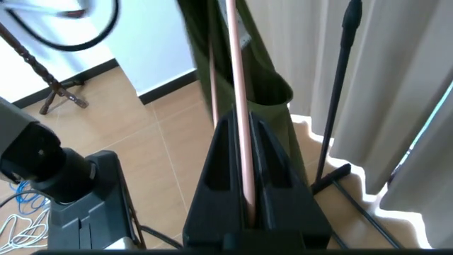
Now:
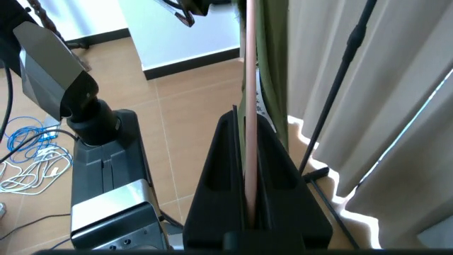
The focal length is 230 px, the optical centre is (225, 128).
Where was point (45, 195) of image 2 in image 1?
hidden
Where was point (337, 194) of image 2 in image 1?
[367, 192]
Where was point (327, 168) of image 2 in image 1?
[348, 165]
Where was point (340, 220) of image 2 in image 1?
[373, 220]
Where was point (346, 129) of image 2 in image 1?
[361, 119]
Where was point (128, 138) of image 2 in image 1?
[107, 185]
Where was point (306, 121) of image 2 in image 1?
[314, 118]
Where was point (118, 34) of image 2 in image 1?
[109, 65]
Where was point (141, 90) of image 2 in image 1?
[139, 116]
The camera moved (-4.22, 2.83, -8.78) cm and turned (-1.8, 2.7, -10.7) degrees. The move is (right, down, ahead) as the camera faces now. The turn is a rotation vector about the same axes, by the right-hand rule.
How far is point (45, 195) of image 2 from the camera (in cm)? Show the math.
Match in image 1: hidden, so can't triangulate
Depth: about 126.9 cm
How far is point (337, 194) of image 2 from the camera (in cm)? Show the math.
Match in image 1: (367, 192)
Lens distortion: small
Without the rotation = (367, 192) rotated by (1.8, -2.7, 10.7) degrees = (338, 206)
Disparity in y = 206 - 194 = 12 px
Pixels from centre = 206 - 128 = 78 px
Depth = (focal length * move down - pixels from centre * move ahead) / disparity = (230 * 2.83 - 78 * (-8.78)) / 12 = (650.9 - (-684.84)) / 12 = 1335.74 / 12 = 111.3 cm
